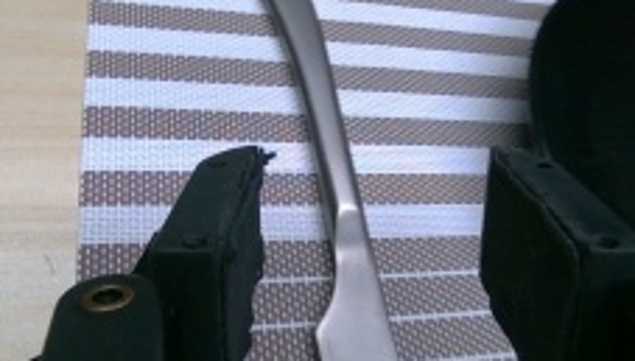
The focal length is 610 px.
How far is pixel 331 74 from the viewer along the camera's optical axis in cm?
20.8

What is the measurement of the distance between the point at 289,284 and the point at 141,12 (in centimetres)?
10.7

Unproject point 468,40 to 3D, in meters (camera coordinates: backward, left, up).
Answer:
(-0.239, -0.060, 0.055)

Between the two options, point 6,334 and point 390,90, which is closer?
point 6,334

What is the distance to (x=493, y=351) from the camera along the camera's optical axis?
17.0 cm

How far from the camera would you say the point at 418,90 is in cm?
21.7

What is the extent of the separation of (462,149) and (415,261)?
49 mm

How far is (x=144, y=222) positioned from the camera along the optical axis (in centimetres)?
16.5

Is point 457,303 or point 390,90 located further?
point 390,90

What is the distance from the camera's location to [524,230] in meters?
0.089

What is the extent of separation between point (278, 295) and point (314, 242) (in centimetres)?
2.0

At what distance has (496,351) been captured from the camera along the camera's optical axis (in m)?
0.170

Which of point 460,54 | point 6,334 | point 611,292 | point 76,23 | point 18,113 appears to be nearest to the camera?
point 611,292

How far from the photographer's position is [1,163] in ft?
0.539

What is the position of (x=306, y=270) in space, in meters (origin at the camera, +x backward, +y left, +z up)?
(-0.170, 0.003, -0.025)

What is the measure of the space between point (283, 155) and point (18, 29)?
0.092m

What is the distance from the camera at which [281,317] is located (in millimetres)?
160
